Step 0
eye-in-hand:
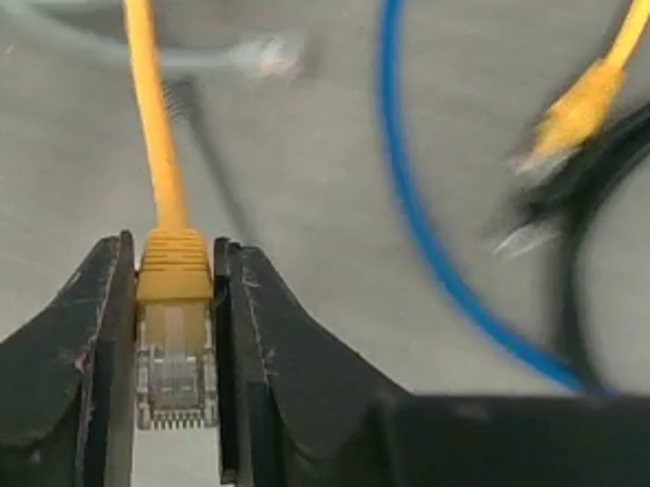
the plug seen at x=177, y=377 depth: 13.4 centimeters
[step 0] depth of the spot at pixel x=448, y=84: 29.4 centimeters
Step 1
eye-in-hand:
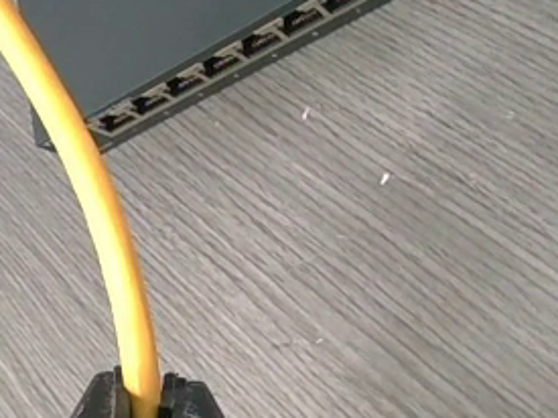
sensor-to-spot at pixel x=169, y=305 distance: 26.1 centimeters
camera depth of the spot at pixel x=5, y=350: 29.8 centimeters
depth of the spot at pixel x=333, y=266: 23.4 centimeters
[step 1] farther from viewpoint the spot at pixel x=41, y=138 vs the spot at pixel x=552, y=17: The spot at pixel x=41, y=138
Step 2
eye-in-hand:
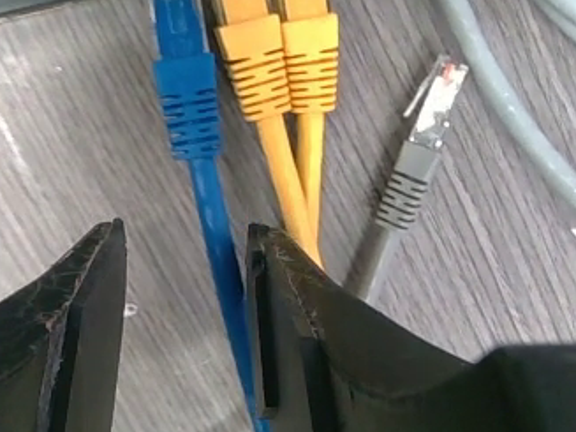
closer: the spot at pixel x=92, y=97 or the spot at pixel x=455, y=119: The spot at pixel x=92, y=97
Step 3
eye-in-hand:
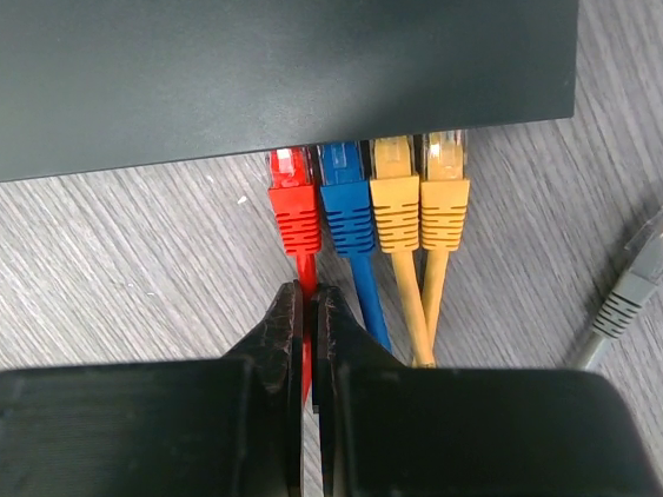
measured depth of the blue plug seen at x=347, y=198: 12.6 centimeters
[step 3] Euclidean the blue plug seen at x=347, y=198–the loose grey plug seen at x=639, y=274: 8.7 centimeters
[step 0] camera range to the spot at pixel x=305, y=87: 29.8 centimeters
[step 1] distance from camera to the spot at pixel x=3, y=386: 29.5 centimeters
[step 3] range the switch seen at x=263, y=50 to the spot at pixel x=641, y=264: 11.8 centimeters
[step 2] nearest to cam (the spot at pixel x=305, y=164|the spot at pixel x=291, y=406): The spot at pixel x=291, y=406
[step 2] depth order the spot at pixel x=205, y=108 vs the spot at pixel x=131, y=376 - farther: The spot at pixel x=131, y=376
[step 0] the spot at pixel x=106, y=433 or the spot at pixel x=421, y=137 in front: The spot at pixel x=106, y=433
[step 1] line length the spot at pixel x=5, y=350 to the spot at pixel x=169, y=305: 8.3 centimeters
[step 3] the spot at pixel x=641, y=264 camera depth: 13.1 centimeters
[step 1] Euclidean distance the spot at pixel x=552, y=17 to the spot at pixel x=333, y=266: 8.5 centimeters
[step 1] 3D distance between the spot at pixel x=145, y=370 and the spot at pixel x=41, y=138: 16.6 centimeters
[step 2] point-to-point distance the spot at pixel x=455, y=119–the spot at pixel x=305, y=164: 4.4 centimeters
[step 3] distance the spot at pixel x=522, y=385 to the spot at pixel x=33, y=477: 3.4 centimeters
